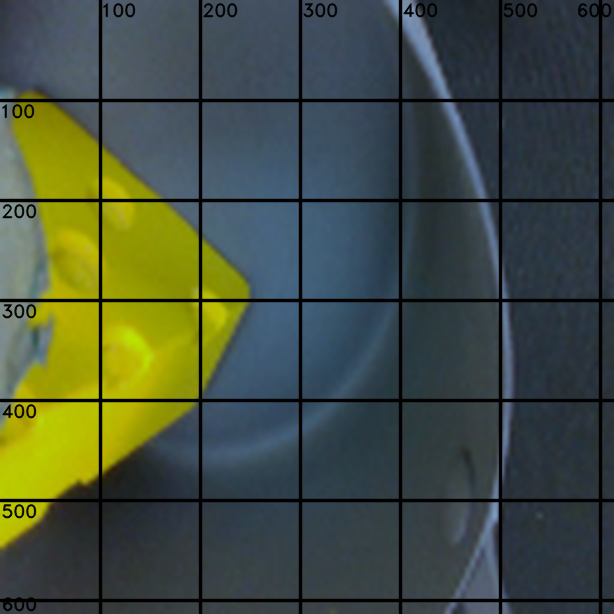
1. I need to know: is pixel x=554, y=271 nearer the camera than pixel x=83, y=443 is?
no
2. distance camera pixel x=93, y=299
10.7 cm or so.
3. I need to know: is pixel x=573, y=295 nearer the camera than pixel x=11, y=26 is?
no
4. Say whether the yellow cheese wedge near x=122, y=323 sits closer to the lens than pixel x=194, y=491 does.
yes
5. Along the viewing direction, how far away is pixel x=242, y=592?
It's about 13.3 cm away.
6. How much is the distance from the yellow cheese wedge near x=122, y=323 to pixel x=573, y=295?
Approximately 10.7 cm.
